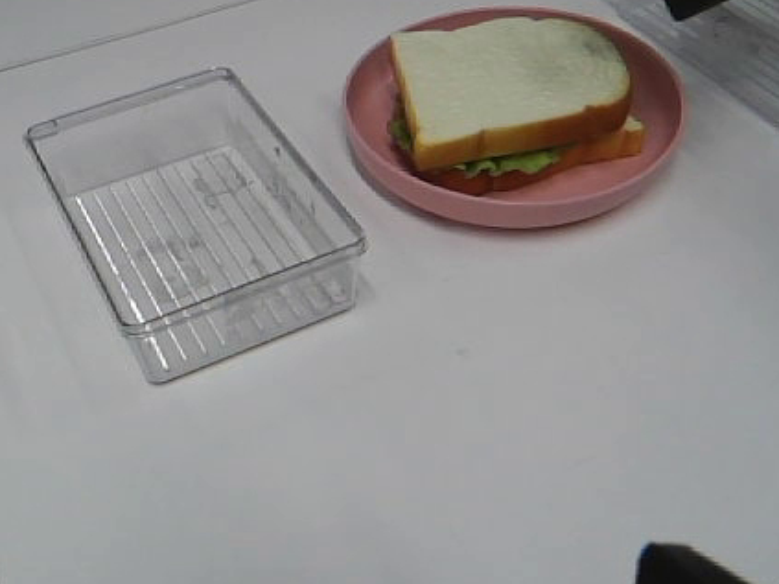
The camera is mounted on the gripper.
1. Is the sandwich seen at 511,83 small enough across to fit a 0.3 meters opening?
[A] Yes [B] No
A
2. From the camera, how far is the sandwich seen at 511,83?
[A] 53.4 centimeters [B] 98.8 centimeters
A
